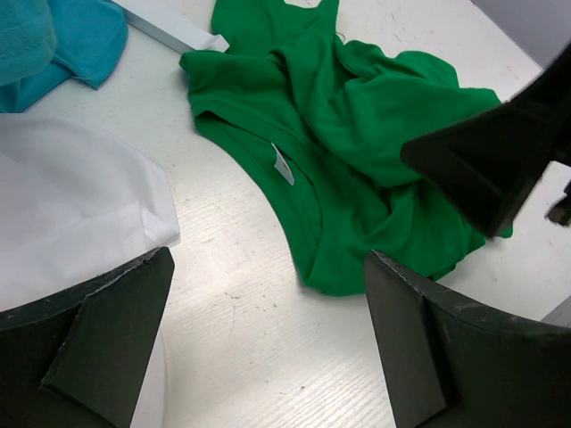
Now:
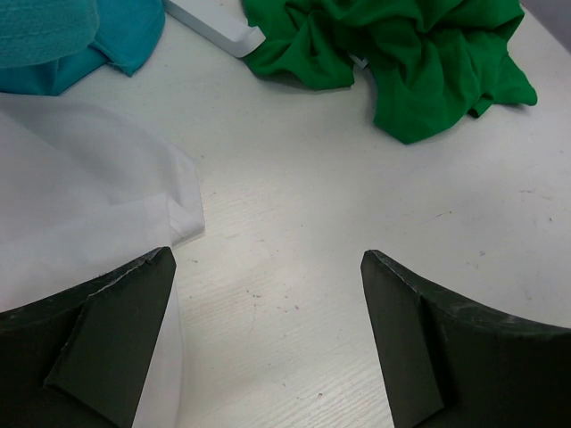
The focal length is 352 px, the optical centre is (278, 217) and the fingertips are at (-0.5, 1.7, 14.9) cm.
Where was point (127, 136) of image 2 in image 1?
[96, 149]
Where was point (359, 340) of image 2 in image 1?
[336, 333]
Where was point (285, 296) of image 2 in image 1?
[262, 295]
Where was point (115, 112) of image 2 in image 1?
[83, 126]
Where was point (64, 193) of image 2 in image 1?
[35, 210]
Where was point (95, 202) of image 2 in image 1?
[68, 217]
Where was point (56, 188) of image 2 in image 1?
[26, 205]
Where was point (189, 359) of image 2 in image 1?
[171, 364]
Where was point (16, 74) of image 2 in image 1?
out of view
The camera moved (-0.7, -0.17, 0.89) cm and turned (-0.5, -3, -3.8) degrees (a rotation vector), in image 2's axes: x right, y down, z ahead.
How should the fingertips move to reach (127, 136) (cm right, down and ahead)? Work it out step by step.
Same point in image 1: (96, 149)
Lens distortion: small
Without the rotation = (96, 149) rotated by (0.5, 3, 3.8) degrees = (123, 136)
Disparity in x = 123 − 127 = -4 px, too small to triangulate
Depth by eye ≈ 30.2 cm
Right of the camera ≈ -13.1 cm
Down from the camera ≈ -7.0 cm
From the fingertips = (right, down, depth) − fingertips = (-13.1, -7.0, 30.2) − (-0.5, 1.7, 14.9) = (-12.6, -8.7, 15.3) cm
Is that point where the fingertips would close? no
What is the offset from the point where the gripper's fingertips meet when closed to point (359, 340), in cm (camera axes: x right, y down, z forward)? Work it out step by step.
Same point in image 1: (336, 333)
Lens distortion: small, but there's too little parallax to triangulate reliably
Depth by eye ≈ 28.0 cm
Right of the camera = (x − centre x) × depth / focal length = (359 − 278) × 28.0 / 352 = 6.4 cm
Down from the camera = (y − centre y) × depth / focal length = (340 − 217) × 28.0 / 352 = 9.8 cm
From the fingertips = (right, down, depth) − fingertips = (6.4, 9.8, 28.0) − (-0.5, 1.7, 14.9) = (6.9, 8.1, 13.1) cm
Is that point where the fingertips would close? no
